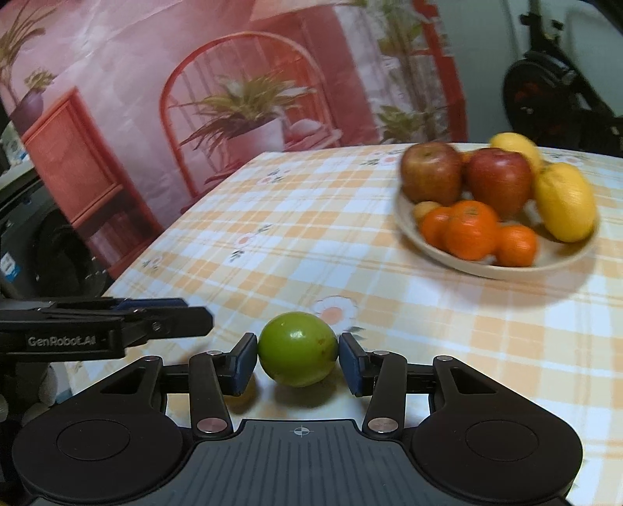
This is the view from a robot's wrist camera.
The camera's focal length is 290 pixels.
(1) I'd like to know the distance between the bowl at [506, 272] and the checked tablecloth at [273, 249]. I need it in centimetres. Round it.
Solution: 23 cm
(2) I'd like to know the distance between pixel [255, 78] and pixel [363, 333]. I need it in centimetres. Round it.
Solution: 64 cm
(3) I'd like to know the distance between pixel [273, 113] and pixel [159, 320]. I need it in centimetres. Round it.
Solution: 64 cm
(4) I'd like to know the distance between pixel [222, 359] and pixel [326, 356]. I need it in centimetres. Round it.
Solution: 5 cm
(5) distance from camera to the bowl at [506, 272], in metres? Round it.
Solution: 0.15 m
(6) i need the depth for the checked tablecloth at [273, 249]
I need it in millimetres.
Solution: 308 mm
